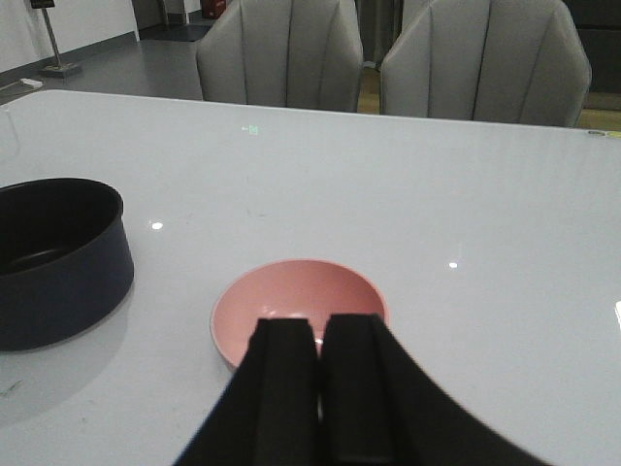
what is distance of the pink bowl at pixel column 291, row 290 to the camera Its depth is about 0.42 m.
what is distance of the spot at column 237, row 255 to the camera Its depth is about 0.53 m.
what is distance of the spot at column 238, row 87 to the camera Its depth is about 1.40 m.
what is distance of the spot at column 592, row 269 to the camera Its depth is about 0.50 m.
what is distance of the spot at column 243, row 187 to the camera Its depth is about 0.66 m.
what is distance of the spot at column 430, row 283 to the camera Its depth is about 0.48 m.
